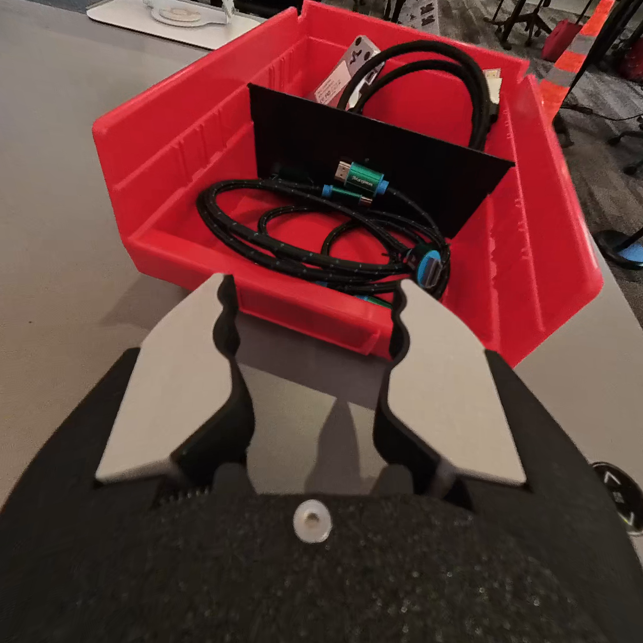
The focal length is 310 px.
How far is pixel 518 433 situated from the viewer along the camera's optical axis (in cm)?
6.9

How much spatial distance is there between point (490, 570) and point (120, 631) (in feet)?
0.162

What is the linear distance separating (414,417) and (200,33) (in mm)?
622

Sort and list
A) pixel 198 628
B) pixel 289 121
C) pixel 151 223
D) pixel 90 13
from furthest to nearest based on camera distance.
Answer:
1. pixel 90 13
2. pixel 289 121
3. pixel 151 223
4. pixel 198 628

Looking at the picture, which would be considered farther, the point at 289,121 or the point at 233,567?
the point at 289,121

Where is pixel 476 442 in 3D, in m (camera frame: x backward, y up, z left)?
(-0.067, -0.025, -0.032)

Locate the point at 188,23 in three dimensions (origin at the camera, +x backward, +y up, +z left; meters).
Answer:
(-0.448, 0.454, 0.203)

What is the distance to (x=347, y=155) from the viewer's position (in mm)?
241

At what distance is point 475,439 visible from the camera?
0.222 feet

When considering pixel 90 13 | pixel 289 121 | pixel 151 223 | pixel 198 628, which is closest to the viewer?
pixel 198 628

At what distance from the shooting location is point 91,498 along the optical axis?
56mm

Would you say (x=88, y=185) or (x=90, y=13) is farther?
(x=90, y=13)

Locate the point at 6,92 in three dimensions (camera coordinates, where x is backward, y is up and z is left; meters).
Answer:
(-0.297, 0.231, 0.317)

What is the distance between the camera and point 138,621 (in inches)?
1.63

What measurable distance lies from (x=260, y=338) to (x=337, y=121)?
168 millimetres

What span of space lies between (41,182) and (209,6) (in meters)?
0.535

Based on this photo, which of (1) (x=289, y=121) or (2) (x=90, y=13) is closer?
(1) (x=289, y=121)

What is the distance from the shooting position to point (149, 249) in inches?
6.26

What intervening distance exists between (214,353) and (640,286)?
1917mm

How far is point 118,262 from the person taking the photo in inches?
8.36

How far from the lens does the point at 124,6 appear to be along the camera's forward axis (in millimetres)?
459

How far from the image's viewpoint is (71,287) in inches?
7.74

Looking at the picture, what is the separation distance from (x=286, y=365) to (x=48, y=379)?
0.414 feet
